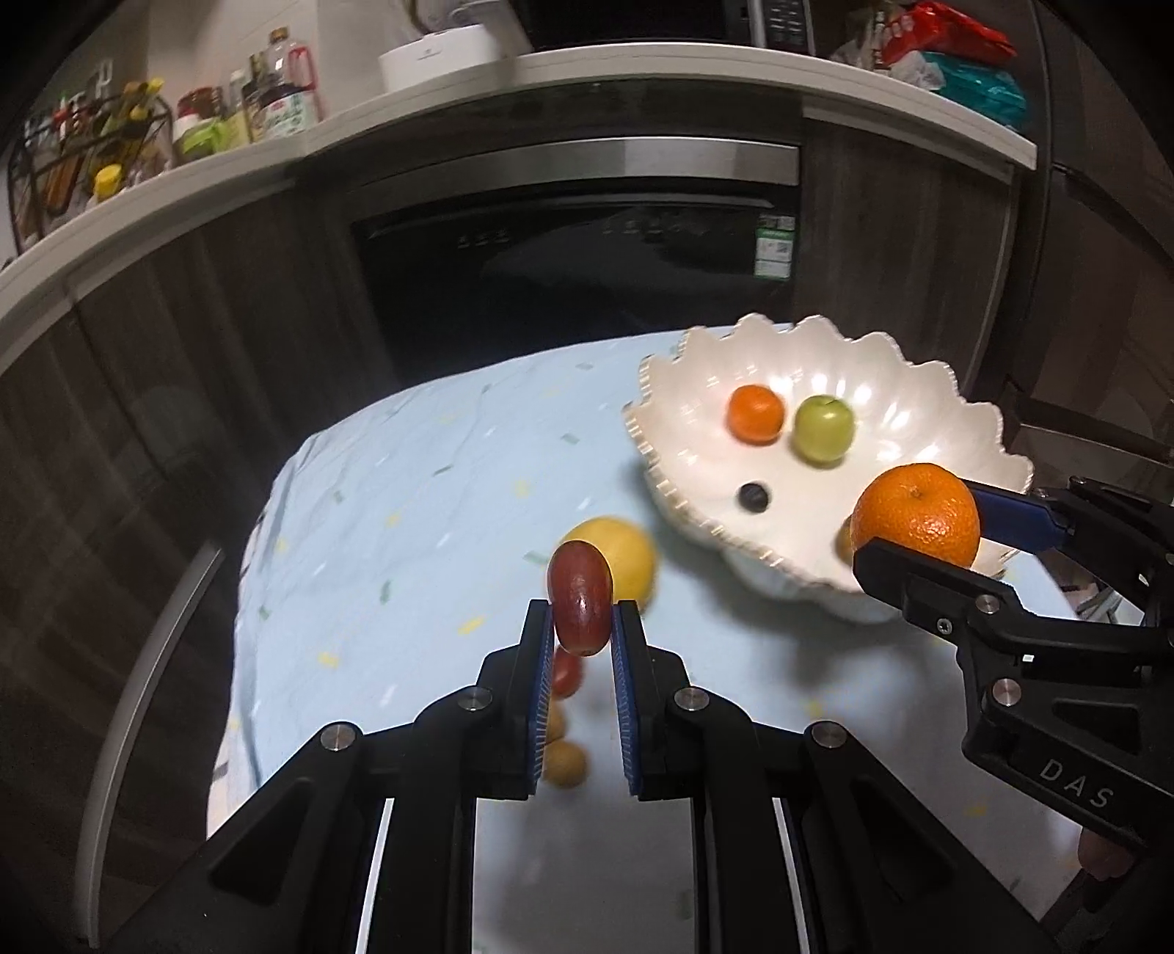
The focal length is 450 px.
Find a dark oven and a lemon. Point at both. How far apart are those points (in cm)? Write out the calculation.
Dark oven: at (573, 279), depth: about 52.5 cm
Lemon: at (624, 558), depth: about 21.1 cm
Gap in the image plane: about 30.8 cm
Depth gap = 52.5 - 21.1 = 31.4 cm
Total distance = sqrt(gap in the image plane^2 + depth gap^2) = sqrt(30.8^2 + 31.4^2) = 44.0 cm
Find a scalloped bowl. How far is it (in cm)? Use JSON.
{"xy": [918, 412], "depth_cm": 28.8}
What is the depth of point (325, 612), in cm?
24.8
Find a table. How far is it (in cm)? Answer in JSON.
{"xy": [412, 470], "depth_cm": 34.0}
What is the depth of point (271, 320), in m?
0.44
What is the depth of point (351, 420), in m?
0.40
